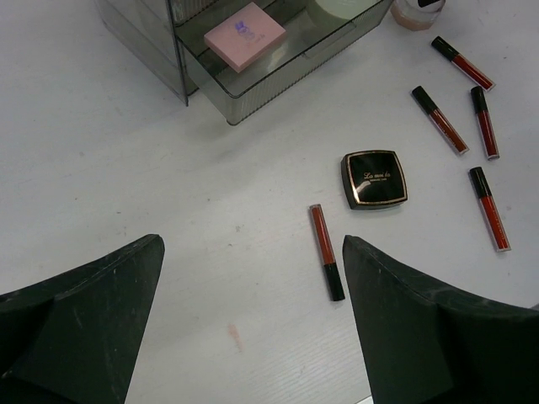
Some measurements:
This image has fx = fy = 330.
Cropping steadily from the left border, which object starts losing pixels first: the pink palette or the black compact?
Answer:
The pink palette
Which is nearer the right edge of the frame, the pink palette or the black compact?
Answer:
The black compact
